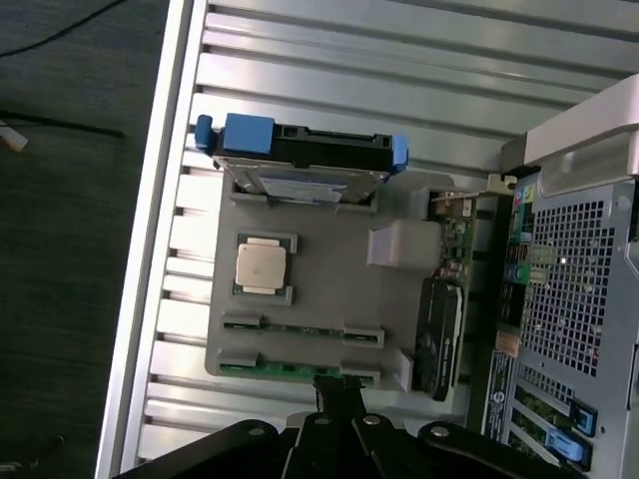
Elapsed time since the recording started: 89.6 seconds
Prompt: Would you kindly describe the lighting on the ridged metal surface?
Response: Bright, with some glare

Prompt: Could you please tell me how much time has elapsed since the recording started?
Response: The elapsed time since the recording started is 89.6 seconds.

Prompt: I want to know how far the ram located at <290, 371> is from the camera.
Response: Depth: 349 millimetres.

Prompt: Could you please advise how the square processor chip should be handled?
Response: Please hold it gently by its edges and avoid touching the contacts underneath.

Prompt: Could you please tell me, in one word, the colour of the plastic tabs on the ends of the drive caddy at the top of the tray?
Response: Blue

